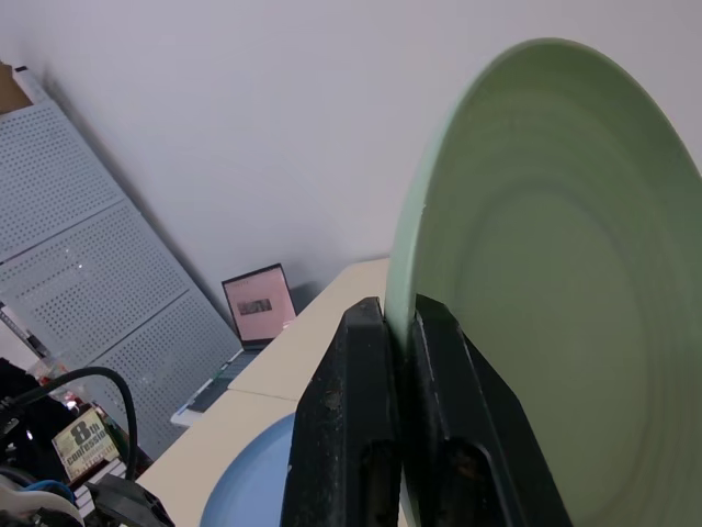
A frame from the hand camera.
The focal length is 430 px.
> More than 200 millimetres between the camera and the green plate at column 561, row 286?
nope
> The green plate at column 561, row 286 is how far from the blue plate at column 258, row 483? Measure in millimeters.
436 millimetres
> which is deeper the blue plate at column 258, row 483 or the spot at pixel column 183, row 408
the spot at pixel column 183, row 408
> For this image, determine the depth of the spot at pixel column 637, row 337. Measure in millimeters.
166 millimetres
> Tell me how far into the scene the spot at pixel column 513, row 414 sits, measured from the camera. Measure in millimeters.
65 millimetres
